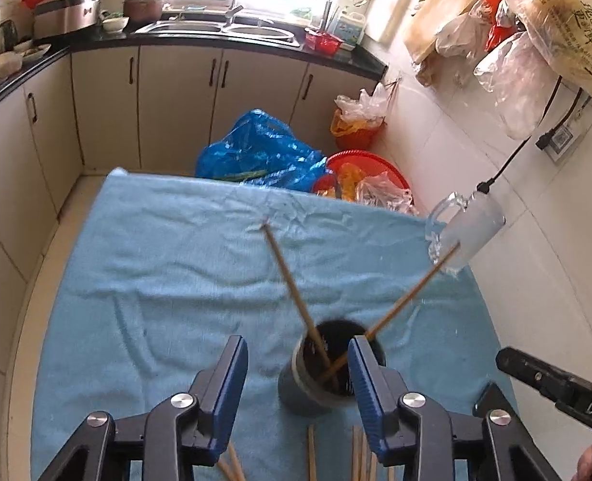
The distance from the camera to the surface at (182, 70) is 106 centimetres.
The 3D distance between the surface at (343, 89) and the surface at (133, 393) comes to 136 centimetres.
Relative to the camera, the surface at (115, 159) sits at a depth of 134 centimetres.
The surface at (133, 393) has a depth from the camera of 24 centimetres.
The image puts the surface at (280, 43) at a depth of 110 centimetres.
